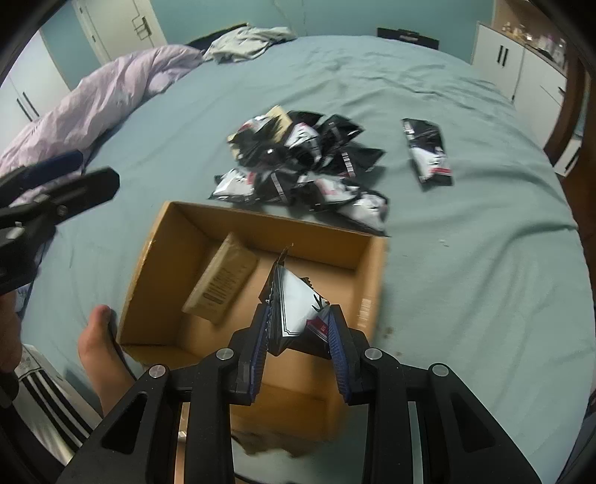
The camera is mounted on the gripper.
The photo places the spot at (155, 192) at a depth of 28.9 centimetres.
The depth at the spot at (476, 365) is 14.9 centimetres.
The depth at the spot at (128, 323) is 14.1 centimetres.
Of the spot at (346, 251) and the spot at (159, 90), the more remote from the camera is the spot at (159, 90).
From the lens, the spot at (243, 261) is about 20.4 centimetres away.
